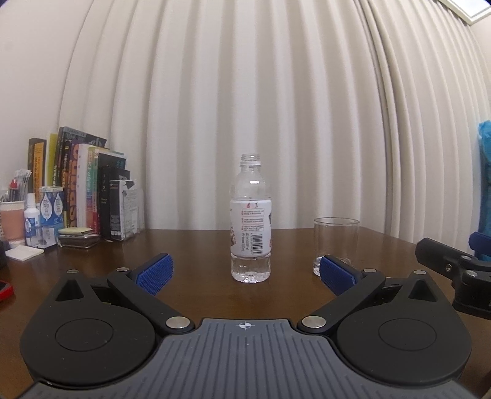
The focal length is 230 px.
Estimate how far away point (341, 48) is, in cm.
70.9
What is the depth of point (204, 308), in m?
0.241
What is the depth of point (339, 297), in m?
0.075
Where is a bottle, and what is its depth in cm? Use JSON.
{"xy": [251, 200], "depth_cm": 30.1}
